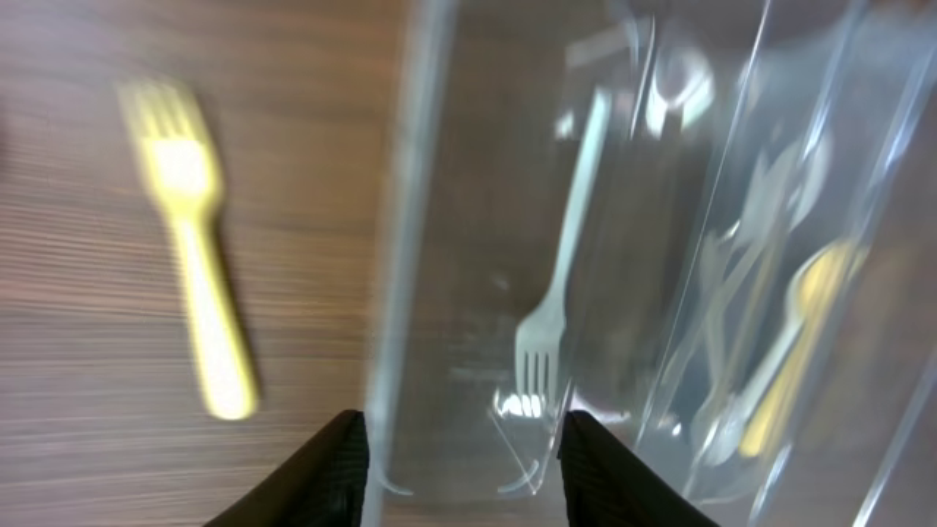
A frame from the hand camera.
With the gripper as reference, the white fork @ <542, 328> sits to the right.
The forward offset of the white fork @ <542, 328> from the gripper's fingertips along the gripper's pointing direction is 15 cm.
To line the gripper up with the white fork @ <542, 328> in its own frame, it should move 4 cm right and 7 cm down.
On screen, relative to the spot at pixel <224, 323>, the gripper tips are lower.
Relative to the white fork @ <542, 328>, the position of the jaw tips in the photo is lower.
